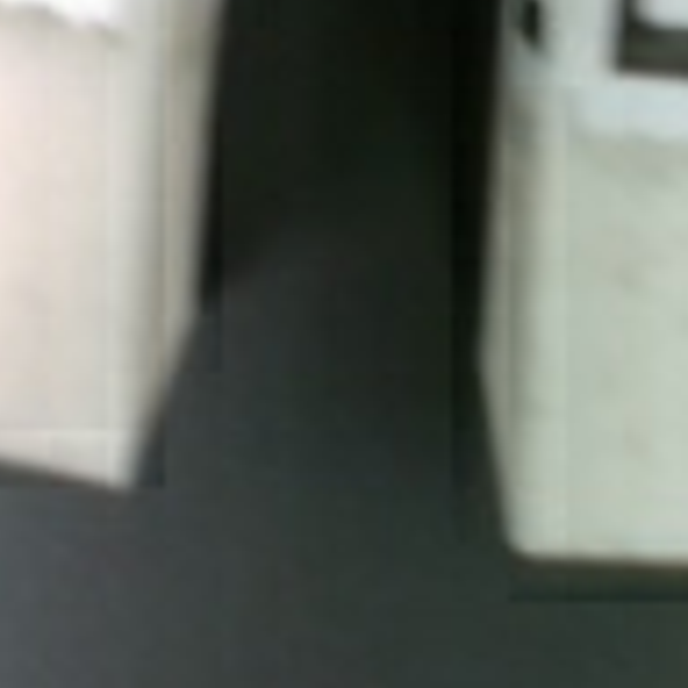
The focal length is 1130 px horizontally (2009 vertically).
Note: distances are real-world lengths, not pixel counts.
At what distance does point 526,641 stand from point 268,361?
32 mm

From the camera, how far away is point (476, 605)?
12.0 cm

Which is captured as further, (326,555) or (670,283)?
(326,555)

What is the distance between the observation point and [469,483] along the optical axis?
118 millimetres

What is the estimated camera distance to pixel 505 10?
4.28 inches

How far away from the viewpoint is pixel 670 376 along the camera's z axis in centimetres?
8.4

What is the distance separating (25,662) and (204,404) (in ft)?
0.08

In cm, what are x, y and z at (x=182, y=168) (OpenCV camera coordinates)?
(-1.3, -0.8, 9.7)

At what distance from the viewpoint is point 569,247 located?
0.08 meters

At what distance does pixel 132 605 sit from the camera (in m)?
0.12

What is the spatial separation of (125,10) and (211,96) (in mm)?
31

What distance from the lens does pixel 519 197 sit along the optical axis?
9.3 centimetres

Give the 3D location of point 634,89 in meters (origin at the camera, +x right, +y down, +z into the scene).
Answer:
(0.021, -0.011, 0.081)

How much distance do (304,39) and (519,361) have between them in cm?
3.3

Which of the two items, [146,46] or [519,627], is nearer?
[146,46]

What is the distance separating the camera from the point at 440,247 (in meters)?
0.11

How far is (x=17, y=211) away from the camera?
83mm

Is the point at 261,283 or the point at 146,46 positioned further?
the point at 261,283

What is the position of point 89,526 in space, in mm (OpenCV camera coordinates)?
(-25, 10, 119)

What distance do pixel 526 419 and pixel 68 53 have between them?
0.117 ft
